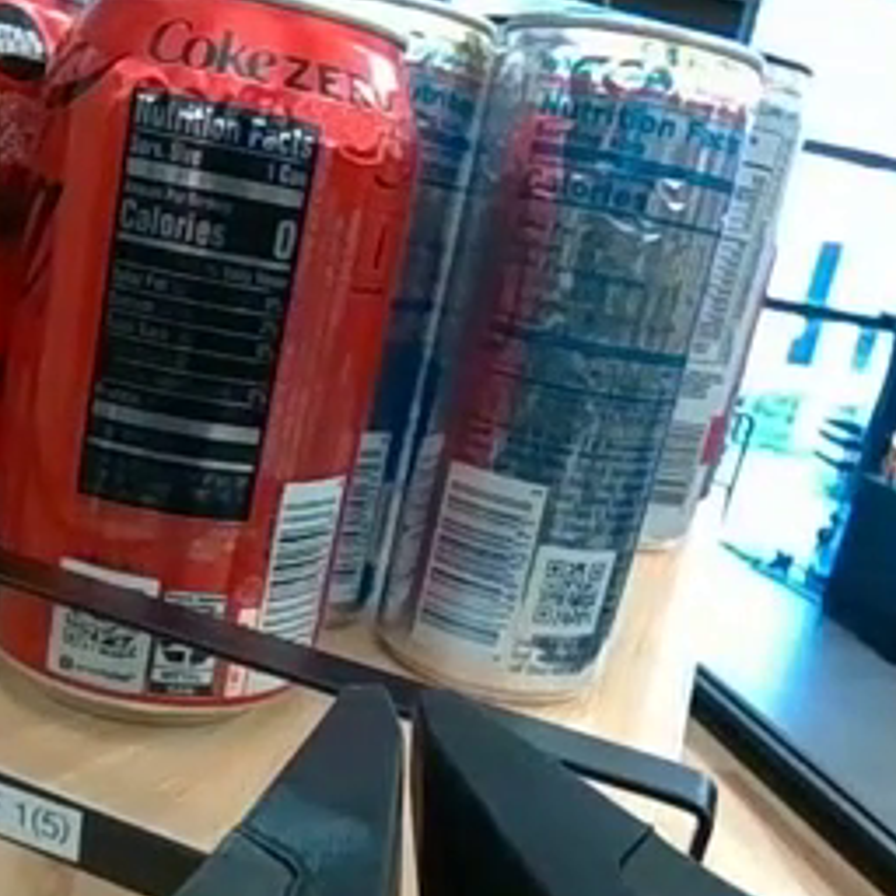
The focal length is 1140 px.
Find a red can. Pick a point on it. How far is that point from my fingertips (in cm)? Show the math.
Where the fingertips would meet: pixel (432, 747), depth ~ 10.9 cm
Red can: pixel (229, 159), depth ~ 17.0 cm
Forward = object depth - fingertip depth = 17.0 - 10.9 = 6.1 cm
Right of the fingertips ~ -2.4 cm
Down from the fingertips ~ -7.7 cm
Distance = sqrt(forward**2 + right**2 + down**2) = sqrt(6.1**2 + (-2.4)**2 + (-7.7)**2) = 10.1 cm
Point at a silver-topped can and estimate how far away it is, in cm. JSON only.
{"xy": [617, 106], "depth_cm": 21.2}
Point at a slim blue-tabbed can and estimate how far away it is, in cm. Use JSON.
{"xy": [453, 40], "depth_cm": 22.9}
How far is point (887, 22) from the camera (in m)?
4.157
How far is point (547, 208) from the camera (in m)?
0.222
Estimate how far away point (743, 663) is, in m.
3.047
